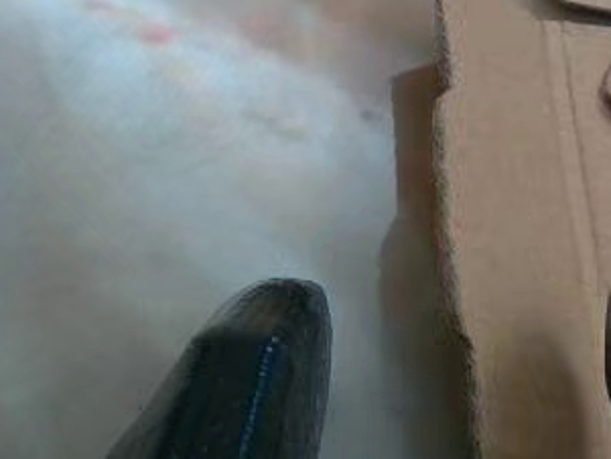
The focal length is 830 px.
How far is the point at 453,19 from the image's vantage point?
13.8cm

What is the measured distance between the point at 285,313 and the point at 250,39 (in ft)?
0.200

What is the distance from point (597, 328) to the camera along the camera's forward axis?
11.7 centimetres

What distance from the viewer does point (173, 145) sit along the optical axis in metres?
0.129

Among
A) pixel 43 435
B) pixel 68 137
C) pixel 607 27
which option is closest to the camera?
pixel 43 435

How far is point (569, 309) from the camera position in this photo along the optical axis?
11.7 centimetres

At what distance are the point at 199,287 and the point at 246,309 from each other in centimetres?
2.0

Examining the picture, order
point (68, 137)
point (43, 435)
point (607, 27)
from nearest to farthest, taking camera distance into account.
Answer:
point (43, 435)
point (68, 137)
point (607, 27)

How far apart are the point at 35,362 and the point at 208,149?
0.040m

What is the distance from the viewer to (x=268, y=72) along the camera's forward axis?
0.138 metres

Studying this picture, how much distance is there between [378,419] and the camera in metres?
0.109

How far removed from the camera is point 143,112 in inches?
5.17

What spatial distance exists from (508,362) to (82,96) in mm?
76

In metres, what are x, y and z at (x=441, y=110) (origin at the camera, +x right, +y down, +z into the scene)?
(0.021, -0.018, 0.127)

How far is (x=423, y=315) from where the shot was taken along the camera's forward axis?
117 millimetres

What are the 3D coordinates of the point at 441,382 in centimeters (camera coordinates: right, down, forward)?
(1.9, 2.1, 11.2)

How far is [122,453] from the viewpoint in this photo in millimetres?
73

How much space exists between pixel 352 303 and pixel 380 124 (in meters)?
0.033

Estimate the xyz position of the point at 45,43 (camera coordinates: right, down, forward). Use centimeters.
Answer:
(-4.0, -2.9, 13.5)

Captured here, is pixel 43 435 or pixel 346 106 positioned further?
pixel 346 106

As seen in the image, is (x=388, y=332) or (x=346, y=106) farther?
(x=346, y=106)

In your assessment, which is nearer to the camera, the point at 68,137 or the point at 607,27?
the point at 68,137

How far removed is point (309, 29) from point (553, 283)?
0.061 metres
